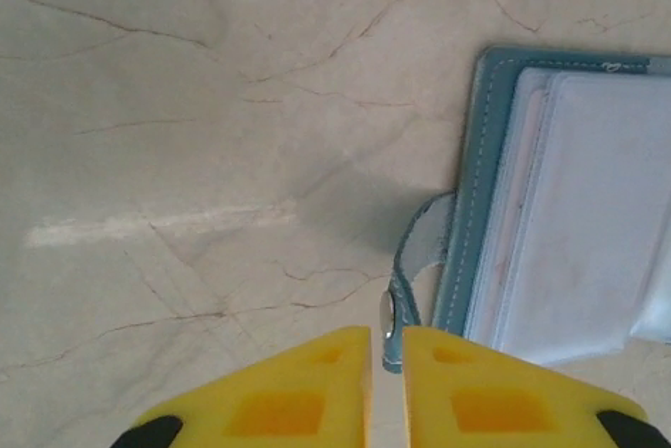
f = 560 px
Where does the card holder at (670, 212) sit, left or right, with respect to the gripper?
Answer:
right
How far ahead of your fingertips is the card holder at (670, 212), counting only the way the gripper faces?
Answer:
around 0.084 meters
